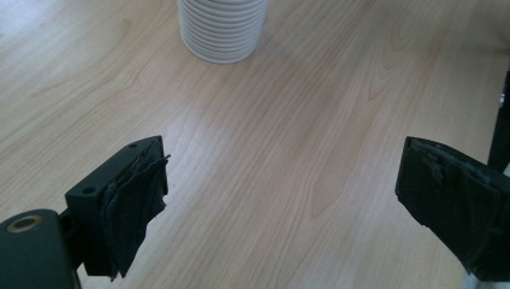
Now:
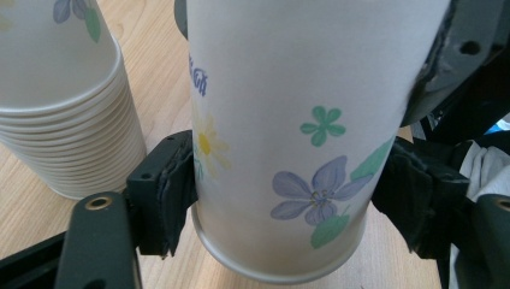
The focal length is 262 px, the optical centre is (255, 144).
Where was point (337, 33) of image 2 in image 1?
out of view
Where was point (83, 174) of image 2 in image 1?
[222, 32]
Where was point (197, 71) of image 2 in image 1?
moved
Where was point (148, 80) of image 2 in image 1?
out of view
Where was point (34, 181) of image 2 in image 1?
[173, 35]
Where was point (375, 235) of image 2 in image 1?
hidden
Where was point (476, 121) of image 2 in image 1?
out of view
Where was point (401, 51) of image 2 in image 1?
out of view
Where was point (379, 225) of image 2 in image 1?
hidden
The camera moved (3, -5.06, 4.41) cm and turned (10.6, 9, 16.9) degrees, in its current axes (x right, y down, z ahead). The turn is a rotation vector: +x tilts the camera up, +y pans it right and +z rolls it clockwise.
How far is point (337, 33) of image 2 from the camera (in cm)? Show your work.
Match in image 1: out of view, so can't triangulate
Depth ≈ 4.8 cm
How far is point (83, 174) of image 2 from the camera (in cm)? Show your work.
Match in image 1: (222, 32)
Lens distortion: small
With the camera's turn undone = (222, 32) rotated by (-10.6, -9, -16.9) degrees = (158, 102)
Disparity in x = 158 − 83 = 75 px
Pixels from centre = 158 − 255 = -97 px
Depth = (focal length × move right − pixels from centre × move ahead) / disparity = (262 × 3 − (-97) × 4.41) / 75 = (786 − (-427.77)) / 75 = 1213.77 / 75 = 16.2 cm
